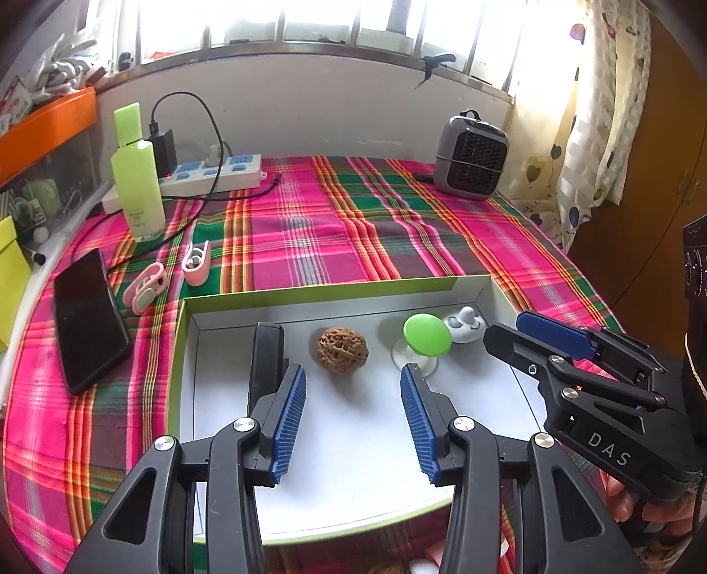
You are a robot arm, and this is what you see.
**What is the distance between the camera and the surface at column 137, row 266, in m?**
0.219 m.

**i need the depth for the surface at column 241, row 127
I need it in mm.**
437 mm.

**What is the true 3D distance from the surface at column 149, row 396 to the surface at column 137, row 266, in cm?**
15.0 cm.

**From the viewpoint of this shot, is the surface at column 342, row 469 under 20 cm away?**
Yes.

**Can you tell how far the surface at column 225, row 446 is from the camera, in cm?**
6.4 cm.

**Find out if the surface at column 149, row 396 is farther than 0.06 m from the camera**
Yes.

